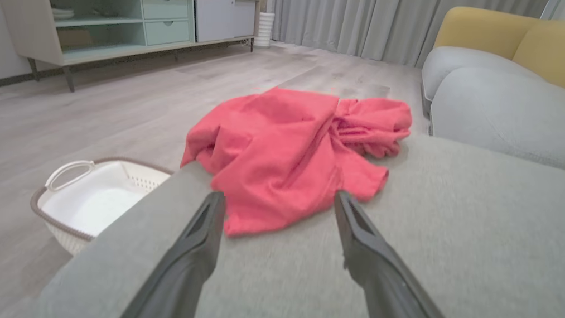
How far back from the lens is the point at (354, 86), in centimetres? Approximately 221.4 centimetres
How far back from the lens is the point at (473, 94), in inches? Approximately 37.5 inches
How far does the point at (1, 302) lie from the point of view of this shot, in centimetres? Approximately 46.8 centimetres
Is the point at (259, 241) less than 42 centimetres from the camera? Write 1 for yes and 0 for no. 1
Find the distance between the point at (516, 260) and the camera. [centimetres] Approximately 21.4 centimetres
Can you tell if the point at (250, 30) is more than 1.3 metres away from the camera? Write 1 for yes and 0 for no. 1
